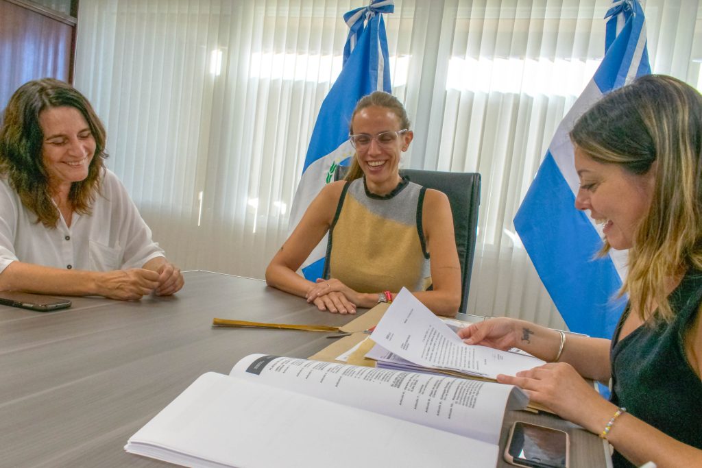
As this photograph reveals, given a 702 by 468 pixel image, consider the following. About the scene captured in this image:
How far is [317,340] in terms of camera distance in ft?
3.41

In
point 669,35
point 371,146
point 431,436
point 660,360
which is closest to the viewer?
point 431,436

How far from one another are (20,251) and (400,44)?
2564 millimetres

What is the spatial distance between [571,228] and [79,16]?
3901 millimetres

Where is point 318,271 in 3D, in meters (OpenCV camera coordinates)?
(-0.15, 0.17, 2.48)

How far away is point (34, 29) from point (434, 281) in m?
3.50

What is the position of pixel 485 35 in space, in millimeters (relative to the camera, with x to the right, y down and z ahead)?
(787, -1168, 3201)

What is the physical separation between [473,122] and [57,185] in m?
2.34

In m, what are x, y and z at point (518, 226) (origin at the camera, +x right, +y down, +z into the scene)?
(0.76, -0.03, 2.47)

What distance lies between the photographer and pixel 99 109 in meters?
4.19

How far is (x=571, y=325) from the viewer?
2334mm

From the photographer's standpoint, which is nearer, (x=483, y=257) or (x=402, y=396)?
(x=402, y=396)

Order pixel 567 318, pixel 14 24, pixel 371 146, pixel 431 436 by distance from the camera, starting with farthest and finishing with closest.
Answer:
pixel 14 24 → pixel 567 318 → pixel 371 146 → pixel 431 436

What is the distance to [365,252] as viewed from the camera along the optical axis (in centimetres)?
188

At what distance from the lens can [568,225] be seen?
2.38 meters

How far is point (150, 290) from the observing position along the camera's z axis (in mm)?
1267

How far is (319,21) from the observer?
356 centimetres

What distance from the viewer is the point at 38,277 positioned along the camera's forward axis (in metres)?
1.22

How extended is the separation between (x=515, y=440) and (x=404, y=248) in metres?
1.23

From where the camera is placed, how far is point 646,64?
7.88 feet

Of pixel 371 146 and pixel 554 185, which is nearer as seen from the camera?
pixel 371 146

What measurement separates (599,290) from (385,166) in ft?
3.71

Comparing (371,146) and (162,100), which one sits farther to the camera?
(162,100)
